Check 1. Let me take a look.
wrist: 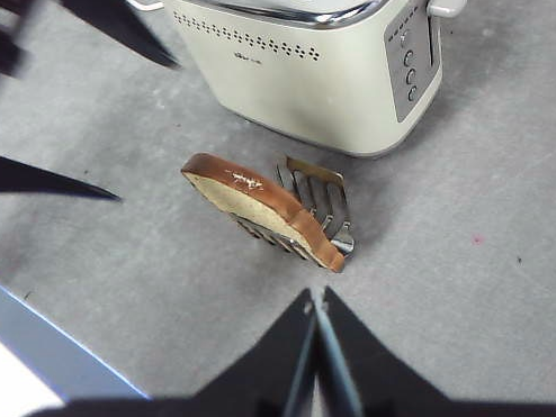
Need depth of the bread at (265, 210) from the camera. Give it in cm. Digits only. 35
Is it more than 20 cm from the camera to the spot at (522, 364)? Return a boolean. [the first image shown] true
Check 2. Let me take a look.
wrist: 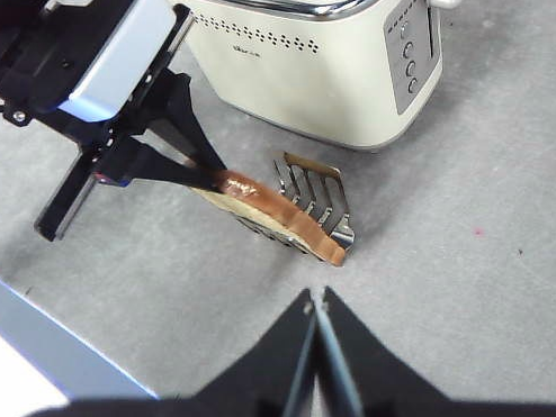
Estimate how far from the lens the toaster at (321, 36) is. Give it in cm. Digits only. 38
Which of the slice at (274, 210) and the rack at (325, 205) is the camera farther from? rack
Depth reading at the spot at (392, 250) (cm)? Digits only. 44
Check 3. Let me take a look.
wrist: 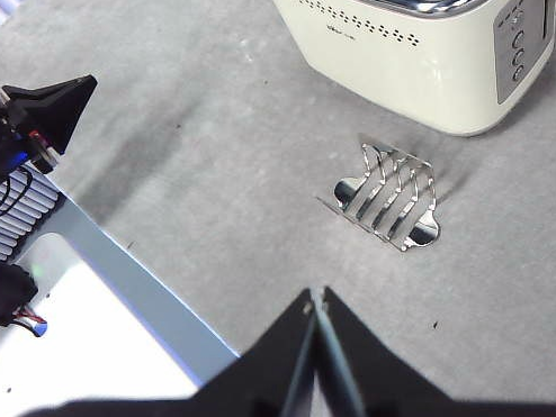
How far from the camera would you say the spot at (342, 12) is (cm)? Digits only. 40
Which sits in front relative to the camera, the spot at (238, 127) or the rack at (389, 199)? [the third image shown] rack at (389, 199)
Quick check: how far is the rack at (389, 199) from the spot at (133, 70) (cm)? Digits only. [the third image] 42
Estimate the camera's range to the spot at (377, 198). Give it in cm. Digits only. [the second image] 47
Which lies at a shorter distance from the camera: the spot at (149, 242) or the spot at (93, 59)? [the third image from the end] spot at (149, 242)
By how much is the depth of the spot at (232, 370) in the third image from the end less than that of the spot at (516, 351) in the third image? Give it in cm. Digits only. 30
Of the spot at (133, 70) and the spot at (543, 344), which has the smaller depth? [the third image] spot at (543, 344)
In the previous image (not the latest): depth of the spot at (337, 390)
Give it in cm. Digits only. 9
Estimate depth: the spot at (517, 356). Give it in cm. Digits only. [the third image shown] 38
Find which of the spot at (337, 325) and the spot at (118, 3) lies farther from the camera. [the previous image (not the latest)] spot at (118, 3)
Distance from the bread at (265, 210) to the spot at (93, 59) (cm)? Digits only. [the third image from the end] 52
